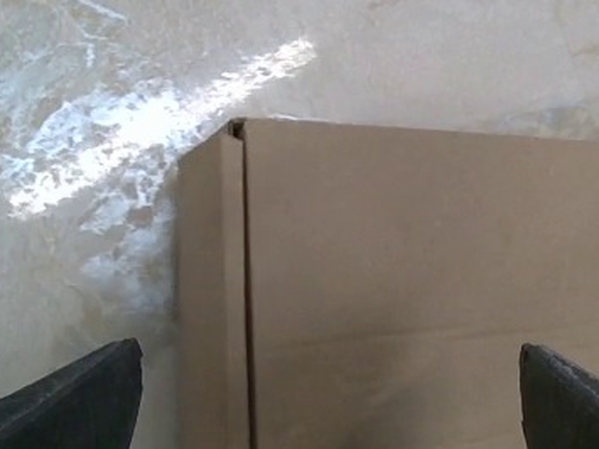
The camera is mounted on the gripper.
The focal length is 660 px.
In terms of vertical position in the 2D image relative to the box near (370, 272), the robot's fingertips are further down.
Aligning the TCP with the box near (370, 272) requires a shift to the right.
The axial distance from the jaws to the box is 3 centimetres.
